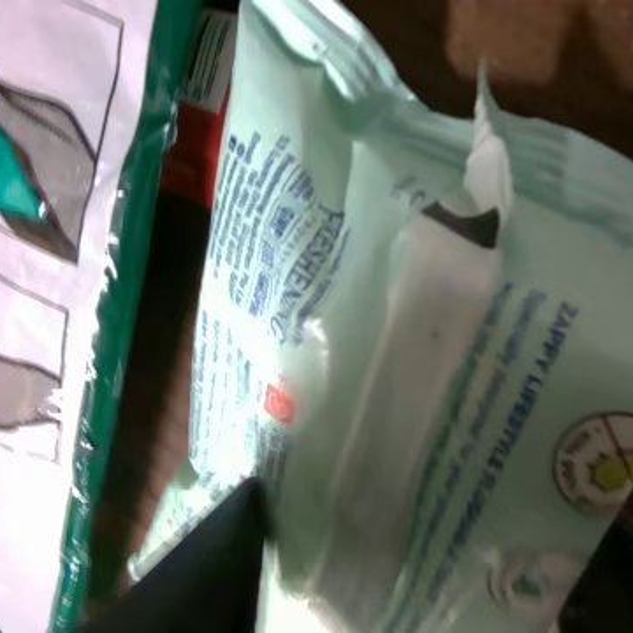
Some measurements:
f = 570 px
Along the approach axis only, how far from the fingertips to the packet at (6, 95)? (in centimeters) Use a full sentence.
For the fingertips to be even with the packet at (6, 95), the arm must advance 2.1 cm.

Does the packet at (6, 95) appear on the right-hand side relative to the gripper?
no

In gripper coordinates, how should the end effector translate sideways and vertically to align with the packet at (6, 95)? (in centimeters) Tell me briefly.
Go 6.0 cm to the left and 6.5 cm up.

